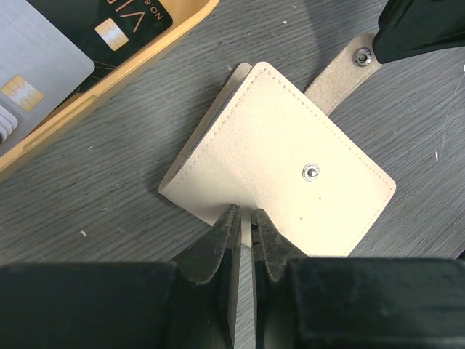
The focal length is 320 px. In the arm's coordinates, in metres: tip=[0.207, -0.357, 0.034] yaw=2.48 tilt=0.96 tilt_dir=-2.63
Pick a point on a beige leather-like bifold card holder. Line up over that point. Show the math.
Beige leather-like bifold card holder: pixel (268, 158)
Where the gripper would land: (227, 209)
Gap right in the image ≈ 0.008 m
Gap up in the image ≈ 0.026 m
Image right, in the arm's axes = (cos(yaw), sin(yaw)) = (cos(2.48), sin(2.48)) = (-0.789, 0.614)
Image up, in the arm's axes = (-sin(yaw), cos(yaw)) = (-0.614, -0.789)
Move = gap right × image right + gap up × image up = 0.008 × (-0.789, 0.614) + 0.026 × (-0.614, -0.789) = (-0.022, -0.016) m
Goal = tip + move = (0.207, -0.357) + (-0.022, -0.016) = (0.185, -0.373) m
Length of the move = √((-0.022)² + (-0.016)²) = 0.027 m
Already lined up (within 0.02 m)? 0.027 ≥ 0.02, so no
